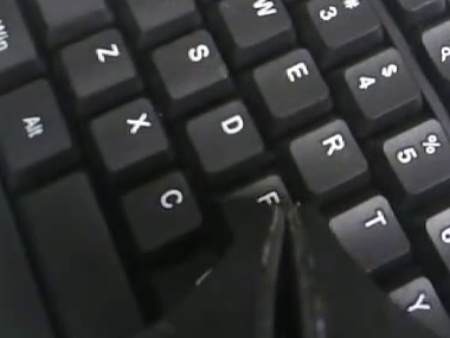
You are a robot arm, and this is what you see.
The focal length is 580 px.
| three-part TCP move to the keyboard near column 255, row 33 | left 0.006m; up 0.043m; forward 0.035m |
